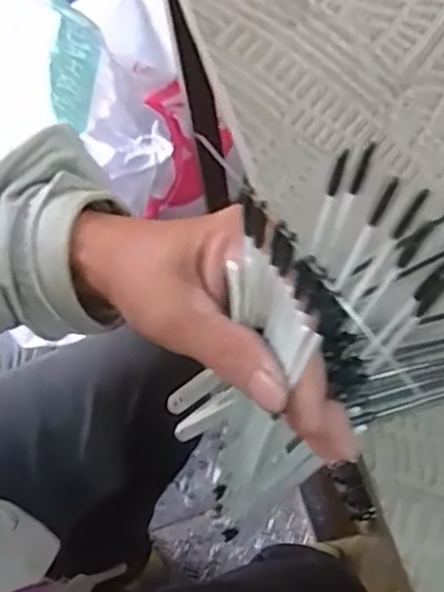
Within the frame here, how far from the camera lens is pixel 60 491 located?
518mm

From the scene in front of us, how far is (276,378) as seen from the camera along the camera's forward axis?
22.6 centimetres

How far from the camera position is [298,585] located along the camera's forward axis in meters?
0.466

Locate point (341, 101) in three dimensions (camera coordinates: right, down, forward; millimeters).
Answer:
(64, -97, 367)

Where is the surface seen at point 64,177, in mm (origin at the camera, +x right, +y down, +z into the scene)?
(-69, -48, 315)

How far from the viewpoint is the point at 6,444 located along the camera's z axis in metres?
0.525

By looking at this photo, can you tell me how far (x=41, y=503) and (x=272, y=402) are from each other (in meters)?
0.352

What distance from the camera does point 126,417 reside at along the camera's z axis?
56.8 cm

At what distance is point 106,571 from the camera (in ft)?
2.099

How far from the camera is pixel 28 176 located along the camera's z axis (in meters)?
0.309

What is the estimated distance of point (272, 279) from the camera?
0.208 m

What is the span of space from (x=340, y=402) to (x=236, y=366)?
0.142 ft

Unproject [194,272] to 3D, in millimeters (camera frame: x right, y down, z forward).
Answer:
(-10, -6, 253)

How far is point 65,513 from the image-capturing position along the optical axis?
0.512 metres
